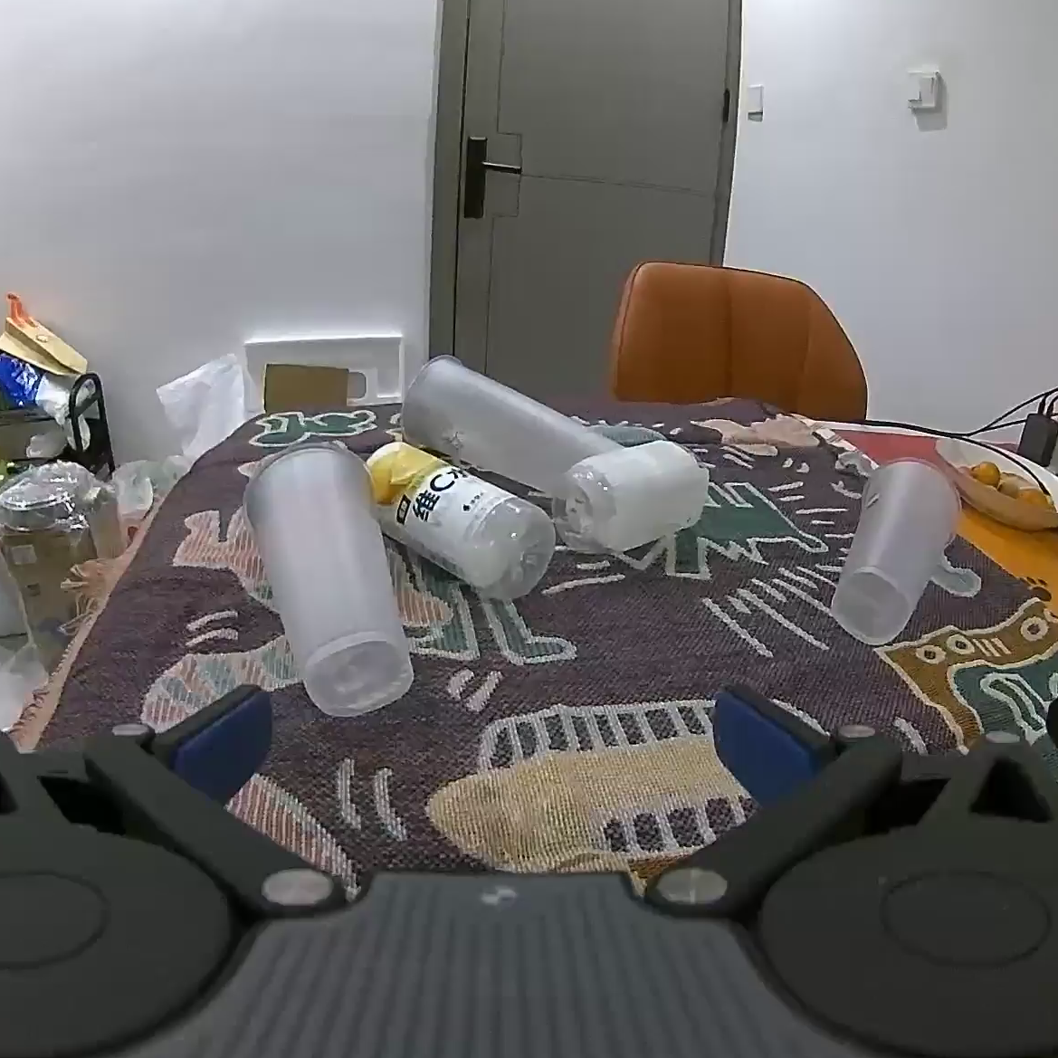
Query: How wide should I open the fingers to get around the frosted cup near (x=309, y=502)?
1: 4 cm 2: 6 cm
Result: 2: 6 cm
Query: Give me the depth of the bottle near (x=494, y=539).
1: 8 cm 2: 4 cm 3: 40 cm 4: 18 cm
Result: 3: 40 cm
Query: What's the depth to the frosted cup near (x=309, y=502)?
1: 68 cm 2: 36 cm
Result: 2: 36 cm
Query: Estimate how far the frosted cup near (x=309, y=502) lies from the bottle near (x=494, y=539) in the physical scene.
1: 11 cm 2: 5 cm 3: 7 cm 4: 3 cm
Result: 1: 11 cm
